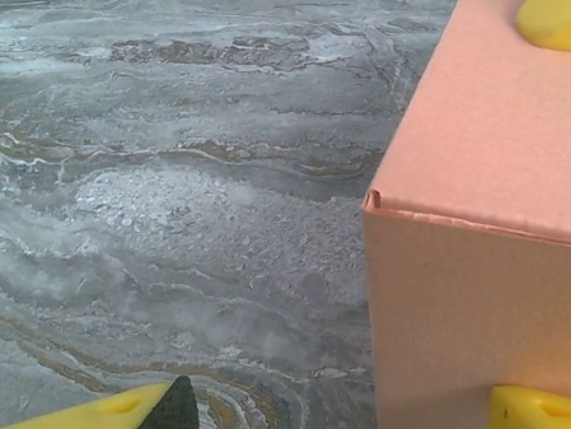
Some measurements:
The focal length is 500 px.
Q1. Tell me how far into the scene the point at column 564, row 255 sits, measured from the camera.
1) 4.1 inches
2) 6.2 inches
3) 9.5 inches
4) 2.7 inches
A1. 4

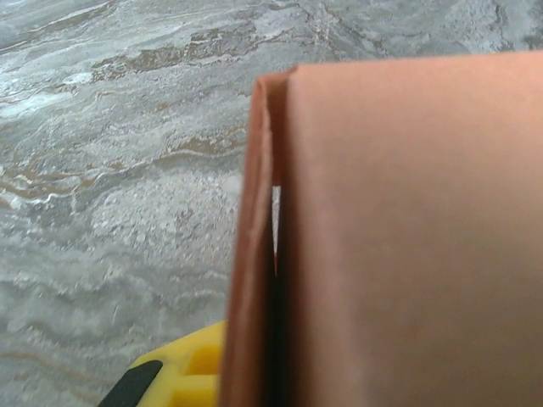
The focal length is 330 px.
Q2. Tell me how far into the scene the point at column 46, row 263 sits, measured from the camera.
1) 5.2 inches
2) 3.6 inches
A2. 1

